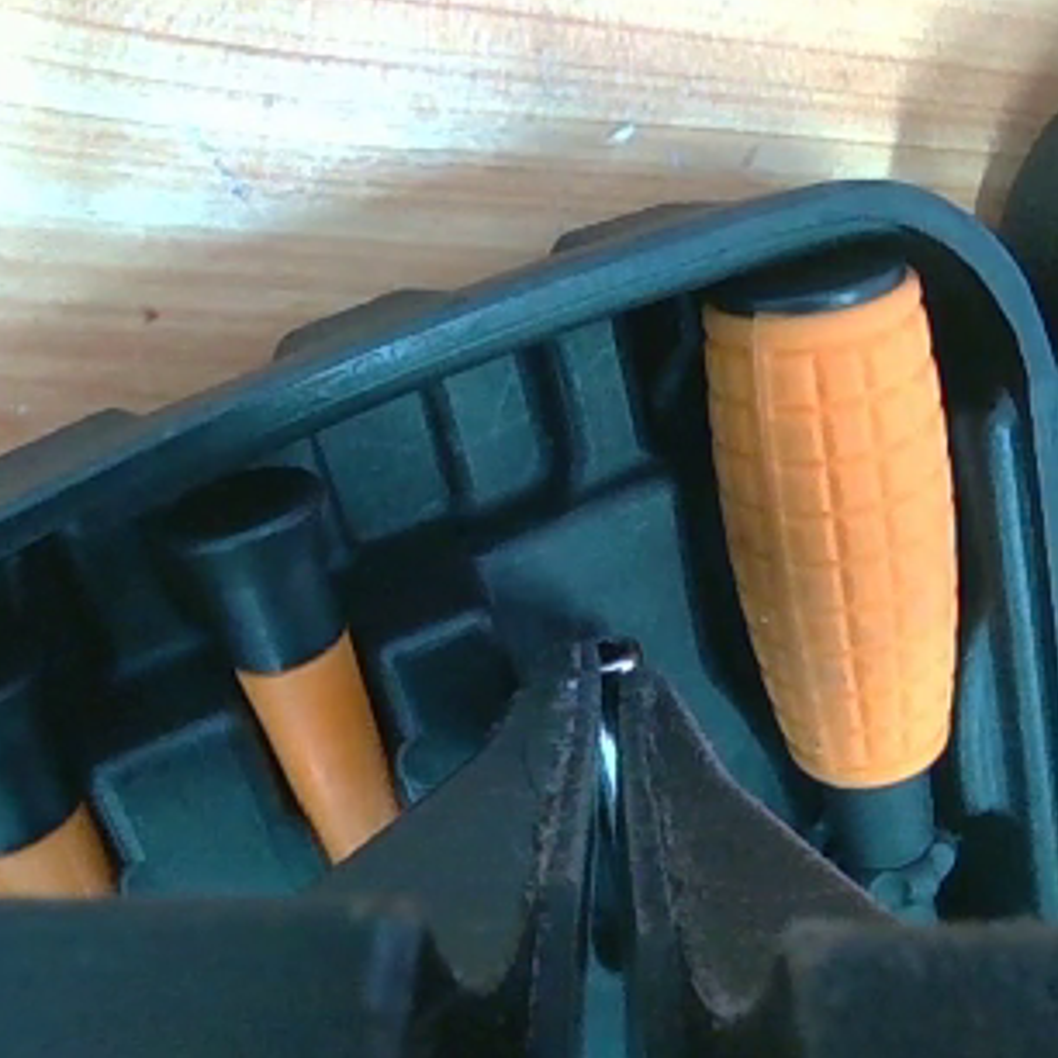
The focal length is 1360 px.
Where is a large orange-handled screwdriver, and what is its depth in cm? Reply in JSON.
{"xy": [831, 433], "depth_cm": 13.7}
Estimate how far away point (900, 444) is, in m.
0.140
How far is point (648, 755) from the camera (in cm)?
11.2
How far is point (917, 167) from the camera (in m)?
0.178
